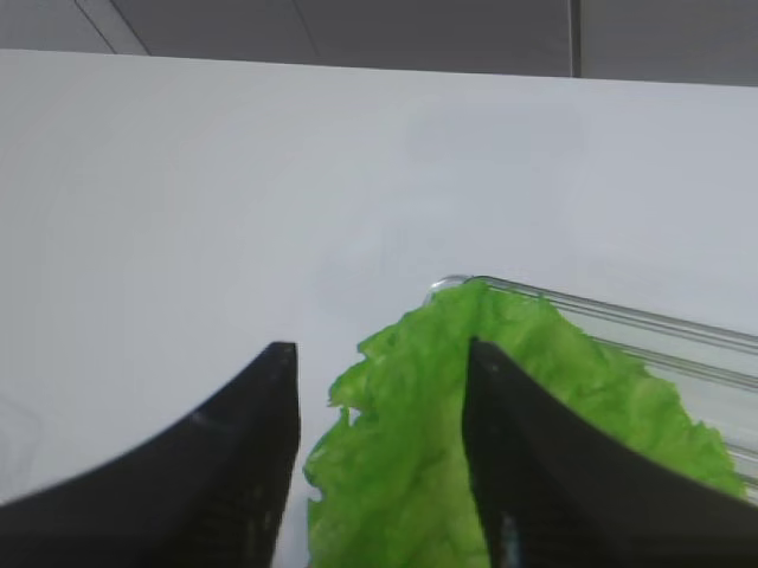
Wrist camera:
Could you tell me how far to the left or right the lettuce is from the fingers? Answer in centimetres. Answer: 0.4 centimeters to the right
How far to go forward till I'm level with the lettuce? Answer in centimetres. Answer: ~1.1 centimeters
